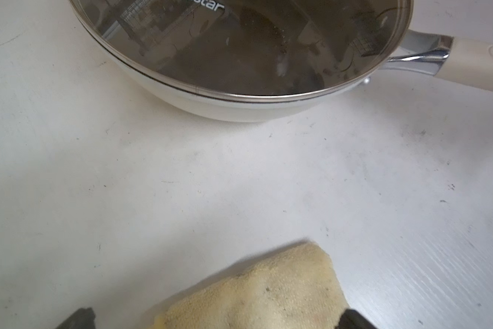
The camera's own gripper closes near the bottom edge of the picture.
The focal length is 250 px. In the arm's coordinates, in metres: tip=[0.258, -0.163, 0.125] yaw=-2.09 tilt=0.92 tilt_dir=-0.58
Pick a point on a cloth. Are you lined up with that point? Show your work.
Cloth: pixel (251, 326)
Where the gripper would land if it went straight down: (207, 315)
Offset right in the image ≈ 0.031 m
Offset up in the image ≈ -0.006 m
Image right, in the arm's axes = (cos(yaw), sin(yaw)) = (cos(-2.09), sin(-2.09)) = (-0.496, -0.868)
Image up, in the arm's axes = (-sin(yaw), cos(yaw)) = (0.868, -0.496)
Move = offset right × image right + offset up × image up = 0.031 × (-0.496, -0.868) + (-0.006) × (0.868, -0.496) = (-0.021, -0.024) m
Target = tip + move = (0.258, -0.163) + (-0.021, -0.024) = (0.237, -0.187) m
Distance to move = √((-0.021)² + (-0.024)²) = 0.032 m
Lined up (within 0.02 m)? 0.032 ≥ 0.02, so no
